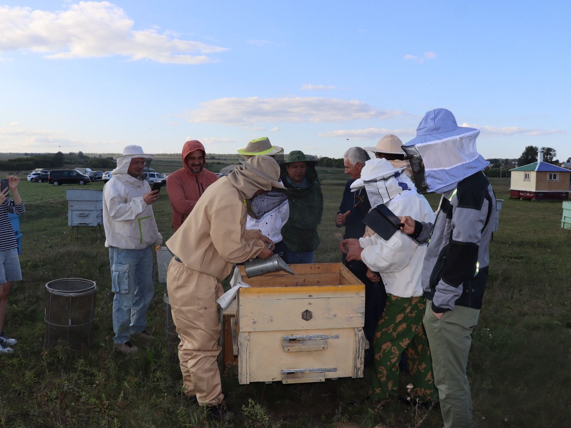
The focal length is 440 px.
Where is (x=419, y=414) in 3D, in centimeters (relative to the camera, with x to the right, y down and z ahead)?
(112, 167, 366)

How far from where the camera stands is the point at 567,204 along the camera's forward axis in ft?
41.1

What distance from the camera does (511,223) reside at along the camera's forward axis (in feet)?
57.1

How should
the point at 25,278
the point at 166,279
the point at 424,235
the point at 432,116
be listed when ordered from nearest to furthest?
the point at 432,116 → the point at 424,235 → the point at 166,279 → the point at 25,278

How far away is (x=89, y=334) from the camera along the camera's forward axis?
4737 mm

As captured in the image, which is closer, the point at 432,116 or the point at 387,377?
the point at 432,116

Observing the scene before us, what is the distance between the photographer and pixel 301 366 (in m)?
3.24

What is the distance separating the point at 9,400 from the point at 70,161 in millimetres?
78419

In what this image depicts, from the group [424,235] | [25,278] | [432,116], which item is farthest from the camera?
[25,278]

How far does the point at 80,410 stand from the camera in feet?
11.7

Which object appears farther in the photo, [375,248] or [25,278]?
[25,278]

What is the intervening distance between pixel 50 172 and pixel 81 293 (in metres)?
43.9

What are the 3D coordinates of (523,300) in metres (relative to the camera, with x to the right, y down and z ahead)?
(3.61, 1.31, 6.64)

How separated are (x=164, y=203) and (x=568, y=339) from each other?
22.4 metres

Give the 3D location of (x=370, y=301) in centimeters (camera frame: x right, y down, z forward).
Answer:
(88, 91, 456)

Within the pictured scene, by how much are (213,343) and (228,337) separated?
0.46m

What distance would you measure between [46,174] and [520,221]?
44081mm

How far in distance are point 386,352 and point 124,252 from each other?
281 centimetres

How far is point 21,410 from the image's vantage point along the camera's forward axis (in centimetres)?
357

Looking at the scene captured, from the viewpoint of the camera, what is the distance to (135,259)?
4715 millimetres

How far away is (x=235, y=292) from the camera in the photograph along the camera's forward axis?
326cm

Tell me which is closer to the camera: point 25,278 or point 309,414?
point 309,414

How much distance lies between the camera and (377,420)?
3.59 metres
